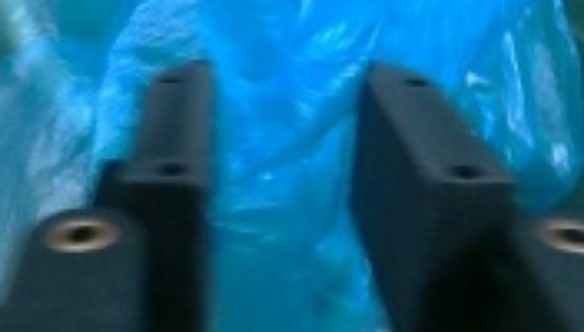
How much distance separates the camera from the spot at x=456, y=184? I need it in metres. Round it. Reply in plain English.

It's roughly 0.08 metres from the lens.

How far back from the lens is the spot at x=41, y=277? I need it in metres. Round it. Reply in plain English.

I'd say 0.06 metres.

Depth reading at the spot at x=104, y=300? I need it in metres. Round it. Reply in plain English.

Roughly 0.06 metres.

